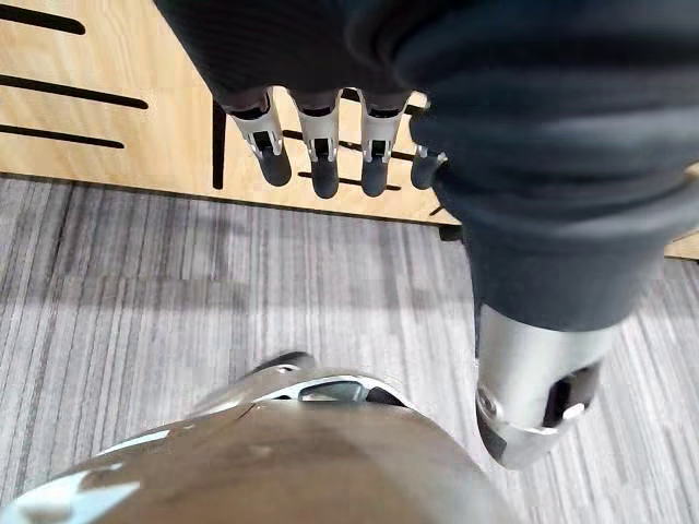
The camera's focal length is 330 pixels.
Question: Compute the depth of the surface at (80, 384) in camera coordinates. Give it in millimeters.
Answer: 458

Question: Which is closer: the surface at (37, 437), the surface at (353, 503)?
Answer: surface at (353, 503)

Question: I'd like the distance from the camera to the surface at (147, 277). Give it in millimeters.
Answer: 539

